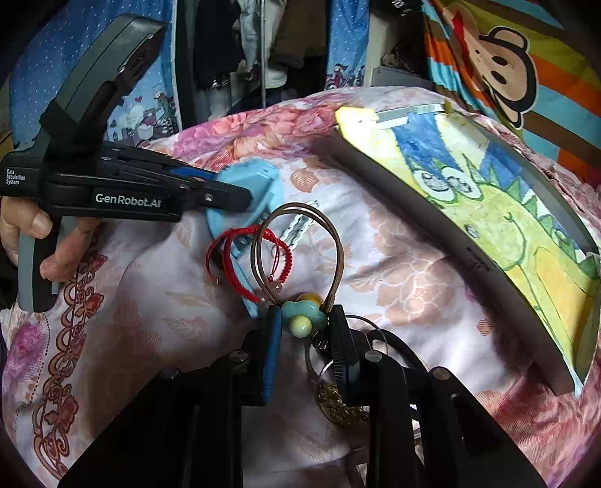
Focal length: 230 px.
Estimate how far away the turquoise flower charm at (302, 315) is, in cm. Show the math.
Actual size ≈ 1.7 cm
Edges: (296, 302), (310, 331)
Size in pixels = √((310 - 296)² + (331 - 302)²) = 32 px
Distance from the camera = focal length · actual size / size in pixels = 230 · 1.7 / 32 = 12.2 cm
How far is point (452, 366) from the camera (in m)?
0.111
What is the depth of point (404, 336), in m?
0.126
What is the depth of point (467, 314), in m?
0.124
